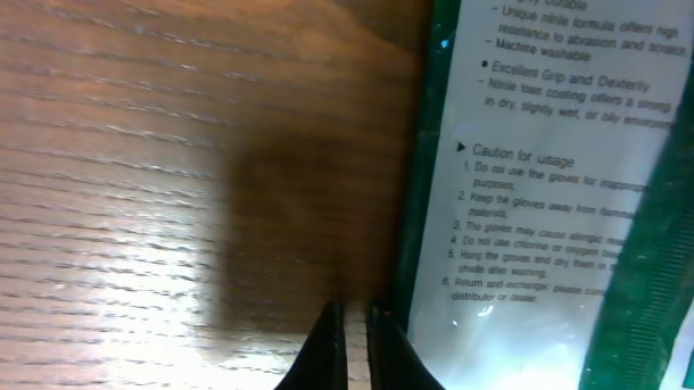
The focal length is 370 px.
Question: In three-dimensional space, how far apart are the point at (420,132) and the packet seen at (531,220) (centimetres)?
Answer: Approximately 3.8 cm

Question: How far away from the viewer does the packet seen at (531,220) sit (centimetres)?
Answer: Approximately 9.6 cm

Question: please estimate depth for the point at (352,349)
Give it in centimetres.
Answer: Approximately 10.1 cm

